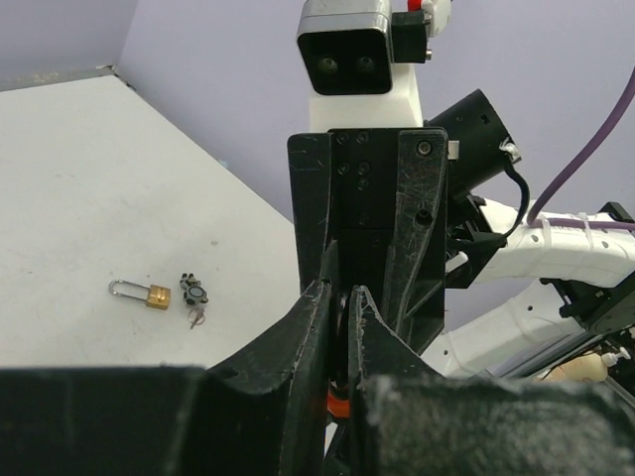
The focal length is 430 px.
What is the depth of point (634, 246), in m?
0.423
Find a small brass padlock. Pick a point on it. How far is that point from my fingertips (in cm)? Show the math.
Where the fingertips would meet: at (340, 292), depth ≈ 14.9 cm
Small brass padlock: at (158, 299), depth ≈ 56.1 cm
Forward = object depth - fingertip depth = 56.1 - 14.9 = 41.2 cm
Right of the fingertips ≈ -25.4 cm
Down from the fingertips ≈ 5.7 cm
Straight-line distance = √(forward² + right² + down²) = √(41.2² + (-25.4)² + 5.7²) = 48.7 cm
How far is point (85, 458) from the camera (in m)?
0.030
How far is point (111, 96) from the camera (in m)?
0.777
